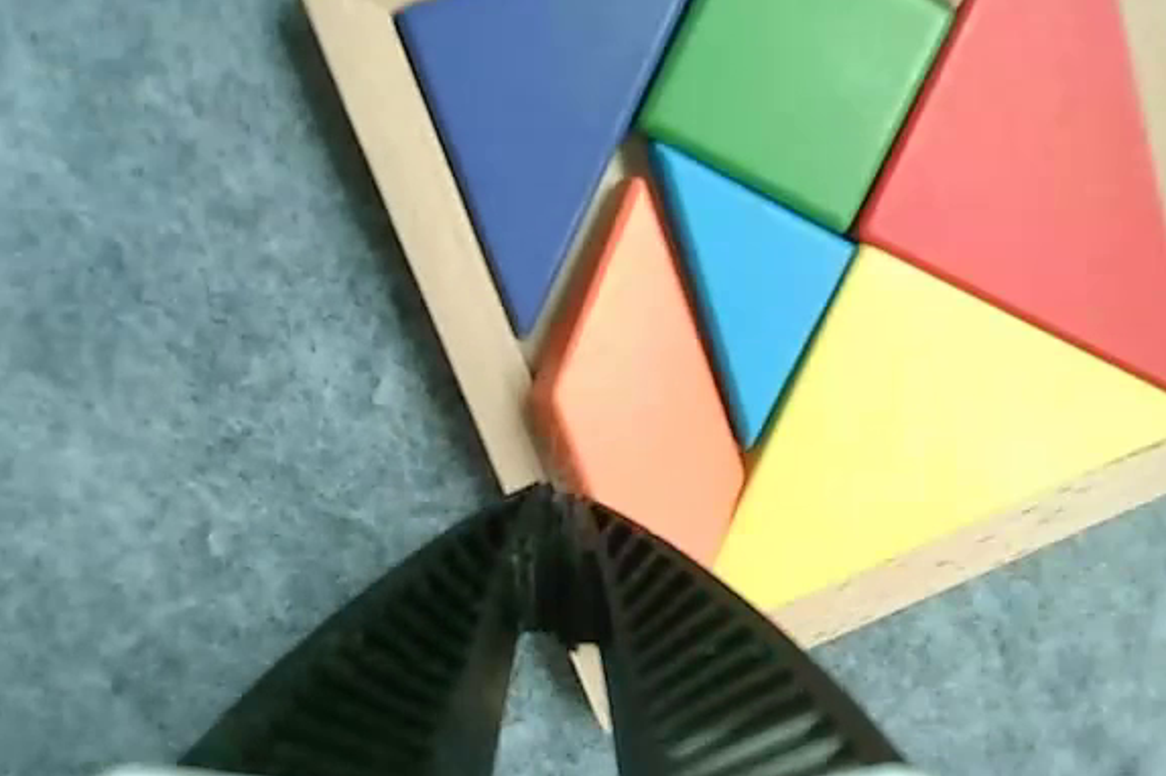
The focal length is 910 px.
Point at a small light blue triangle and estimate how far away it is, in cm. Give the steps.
Pixel: (752, 269)
Edges: (696, 297), (853, 249)
Span in the image = √((853 − 696)² + (297 − 249)²) = 164 px
Actual span ≈ 2.5 cm
Distance from the camera = focal length × actual span / span in the image = 910 × 2.5 / 164 = 13.9 cm
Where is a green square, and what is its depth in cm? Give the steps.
Pixel: (793, 55)
Edges: (691, 6), (904, 112)
Span in the image = √((904 − 691)² + (112 − 6)²) = 238 px
Actual span ≈ 3.5 cm
Distance from the camera = focal length × actual span / span in the image = 910 × 3.5 / 238 = 13.4 cm
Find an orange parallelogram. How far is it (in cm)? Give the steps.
Pixel: (630, 389)
Edges: (532, 417), (707, 359)
Span in the image = √((707 − 532)² + (417 − 359)²) = 184 px
Actual span ≈ 2.7 cm
Distance from the camera = focal length × actual span / span in the image = 910 × 2.7 / 184 = 13.4 cm
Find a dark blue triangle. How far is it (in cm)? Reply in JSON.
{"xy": [541, 78], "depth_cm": 12.7}
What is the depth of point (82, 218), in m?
0.129
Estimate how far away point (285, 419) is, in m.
0.138
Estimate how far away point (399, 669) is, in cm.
9.0
